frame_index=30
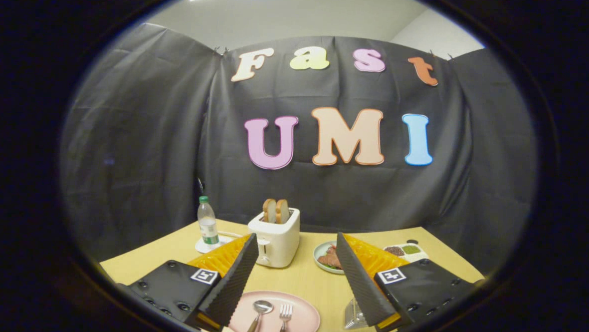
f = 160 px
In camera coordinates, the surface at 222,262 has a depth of 84 mm.
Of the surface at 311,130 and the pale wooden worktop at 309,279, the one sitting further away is the surface at 311,130.
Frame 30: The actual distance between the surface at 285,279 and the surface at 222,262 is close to 403 mm.
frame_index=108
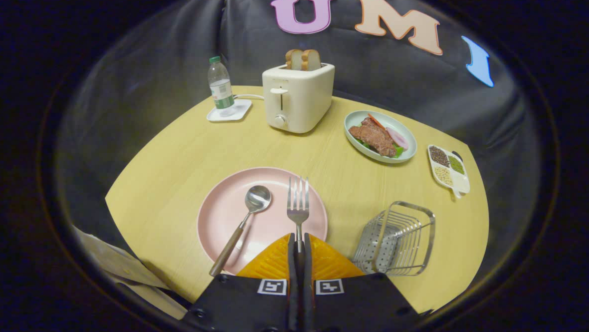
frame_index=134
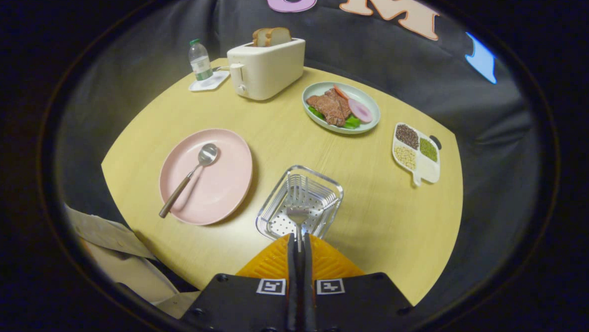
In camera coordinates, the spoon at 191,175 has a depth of 274 mm.
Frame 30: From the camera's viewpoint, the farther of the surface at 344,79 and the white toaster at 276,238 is the surface at 344,79.
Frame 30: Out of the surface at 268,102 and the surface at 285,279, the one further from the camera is the surface at 268,102.
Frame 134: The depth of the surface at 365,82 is 541 mm.
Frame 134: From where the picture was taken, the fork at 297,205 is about 179 mm away.
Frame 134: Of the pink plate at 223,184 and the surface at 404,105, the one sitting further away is the surface at 404,105.
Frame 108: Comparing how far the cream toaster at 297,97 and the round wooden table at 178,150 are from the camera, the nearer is the cream toaster.
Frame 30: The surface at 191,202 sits 871 mm from the camera.
